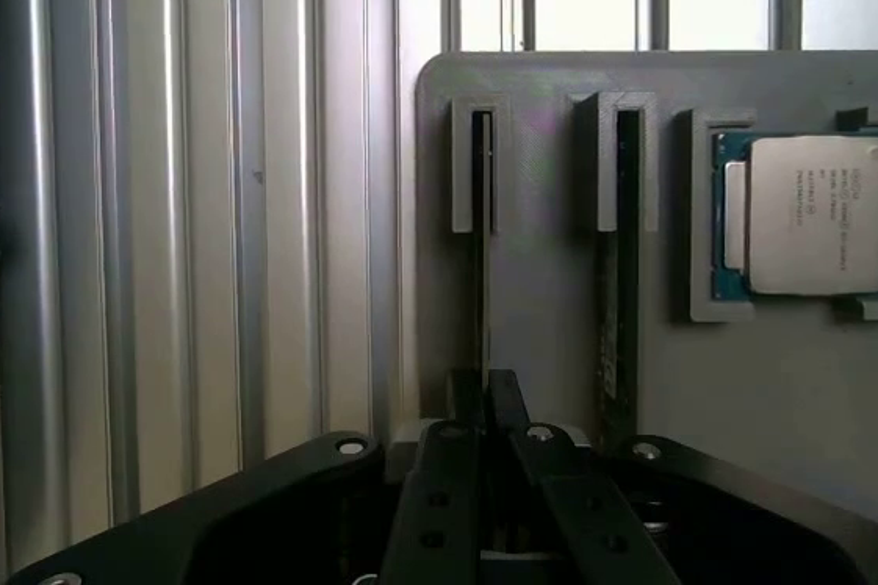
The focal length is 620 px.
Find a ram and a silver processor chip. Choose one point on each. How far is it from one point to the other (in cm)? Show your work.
Ram: pixel (485, 244), depth: about 16.4 cm
Silver processor chip: pixel (814, 215), depth: about 16.3 cm
Offset in the image plane: about 8.8 cm
Depth offset = 16.4 - 16.3 = 0.1 cm
Distance = sqrt(offset in the image plane^2 + depth offset^2) = sqrt(8.8^2 + 0.1^2) = 8.8 cm
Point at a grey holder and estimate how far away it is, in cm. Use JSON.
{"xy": [543, 304], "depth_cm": 18.0}
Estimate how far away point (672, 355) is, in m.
0.179
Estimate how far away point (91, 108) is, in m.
0.185
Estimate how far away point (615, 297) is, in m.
0.169
